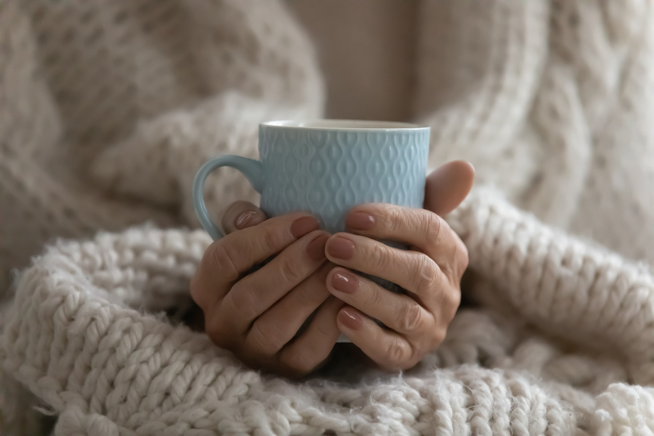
Input: What depth does the camera see the mug rim at <343, 125> at in cm?
Output: 35.3cm.
Input: The surface at <4, 221> further away than the mug handle at <210, 167>? Yes or no?
Output: Yes.
Input: I'd like the distance from the camera to the light blue mug at <328, 168>. Report lengths in cm.
Output: 28.8cm.
